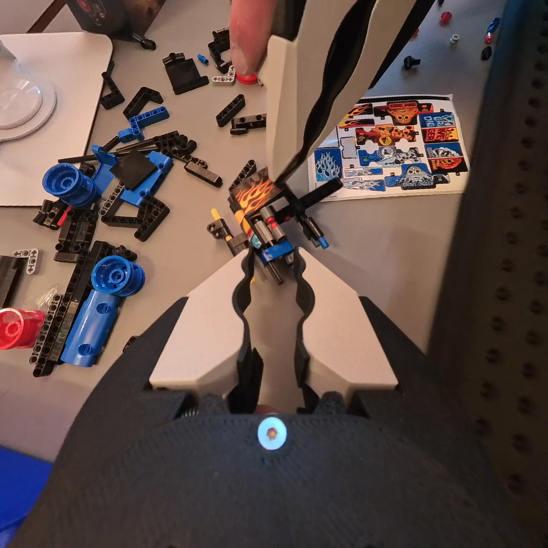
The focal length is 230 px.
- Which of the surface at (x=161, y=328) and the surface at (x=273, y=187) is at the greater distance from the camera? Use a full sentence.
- Of the surface at (x=161, y=328) and the surface at (x=273, y=187), the one with the larger depth is the surface at (x=273, y=187).
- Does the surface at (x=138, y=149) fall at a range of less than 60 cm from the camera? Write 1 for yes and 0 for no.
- 1
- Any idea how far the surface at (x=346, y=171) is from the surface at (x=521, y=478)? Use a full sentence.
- The distance from the surface at (x=346, y=171) to the surface at (x=521, y=478) is 24.1 cm.
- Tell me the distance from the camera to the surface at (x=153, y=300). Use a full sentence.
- Measured from the camera, the surface at (x=153, y=300) is 19.2 cm away.
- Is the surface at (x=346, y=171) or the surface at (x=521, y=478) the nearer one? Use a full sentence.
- In this photo, of the surface at (x=346, y=171) and the surface at (x=521, y=478), the one closer to the camera is the surface at (x=521, y=478).
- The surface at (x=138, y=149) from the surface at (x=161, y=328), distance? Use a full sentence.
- A string stretched from the surface at (x=138, y=149) to the surface at (x=161, y=328) would measure 22.4 cm.
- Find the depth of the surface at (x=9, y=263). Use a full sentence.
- From where the picture was taken, the surface at (x=9, y=263) is about 19.6 cm away.
